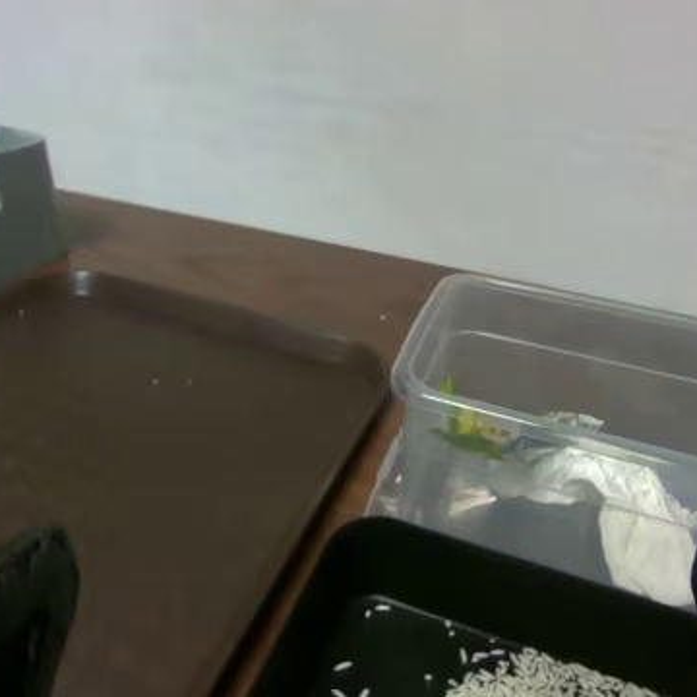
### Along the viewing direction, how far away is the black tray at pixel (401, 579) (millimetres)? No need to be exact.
279 millimeters

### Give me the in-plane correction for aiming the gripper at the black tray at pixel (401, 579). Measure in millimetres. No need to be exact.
Right 12 millimeters, down 139 millimeters

